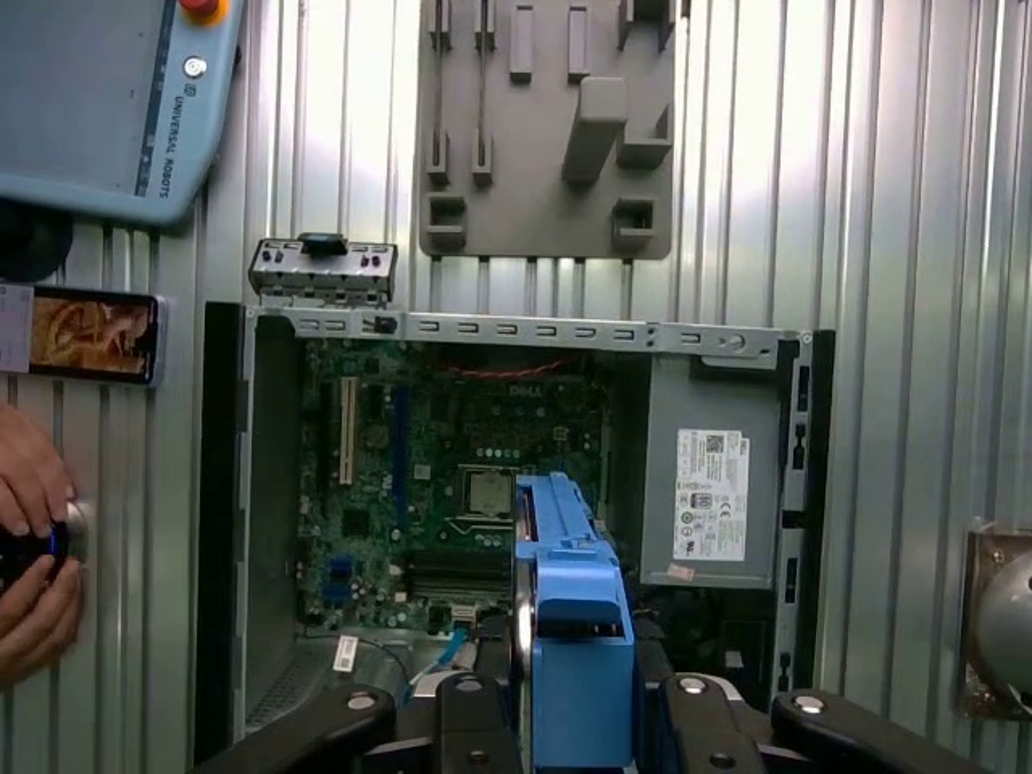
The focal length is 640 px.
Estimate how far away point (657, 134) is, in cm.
51.2
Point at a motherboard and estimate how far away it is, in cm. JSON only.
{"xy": [421, 436], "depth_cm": 52.2}
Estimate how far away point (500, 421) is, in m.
0.521
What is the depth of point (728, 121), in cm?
52.9
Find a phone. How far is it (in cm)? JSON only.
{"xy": [91, 334], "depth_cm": 52.4}
